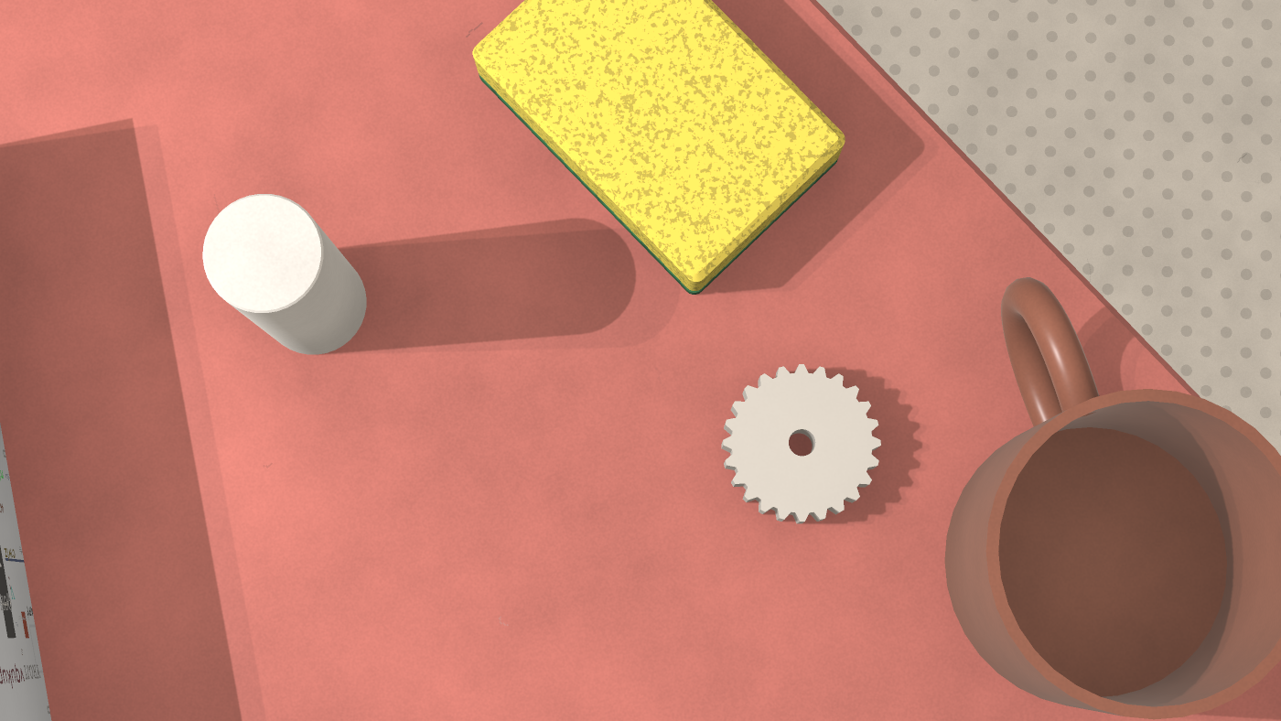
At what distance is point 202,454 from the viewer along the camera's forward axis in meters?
0.635

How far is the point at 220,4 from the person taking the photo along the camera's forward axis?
0.649 metres

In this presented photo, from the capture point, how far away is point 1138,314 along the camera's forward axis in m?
1.294

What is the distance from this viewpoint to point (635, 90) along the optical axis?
24.36 inches

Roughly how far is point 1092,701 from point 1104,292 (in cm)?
77.2

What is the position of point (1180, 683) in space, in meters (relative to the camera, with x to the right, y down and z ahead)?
(0.142, 0.084, 0.597)

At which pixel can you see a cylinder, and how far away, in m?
(284, 274), 0.553 m

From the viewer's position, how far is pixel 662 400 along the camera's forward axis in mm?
636

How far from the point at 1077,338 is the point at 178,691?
261 mm

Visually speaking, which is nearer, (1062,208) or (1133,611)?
(1133,611)

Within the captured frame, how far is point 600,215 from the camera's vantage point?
0.642 m

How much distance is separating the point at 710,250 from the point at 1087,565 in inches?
5.33

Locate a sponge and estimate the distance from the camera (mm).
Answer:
(662, 121), 618 mm

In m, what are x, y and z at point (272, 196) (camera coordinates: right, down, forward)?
(-0.090, -0.040, 0.556)

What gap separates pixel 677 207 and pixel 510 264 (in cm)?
5.5

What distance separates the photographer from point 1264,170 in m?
1.303

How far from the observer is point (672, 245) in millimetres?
614

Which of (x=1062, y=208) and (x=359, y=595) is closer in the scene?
(x=359, y=595)
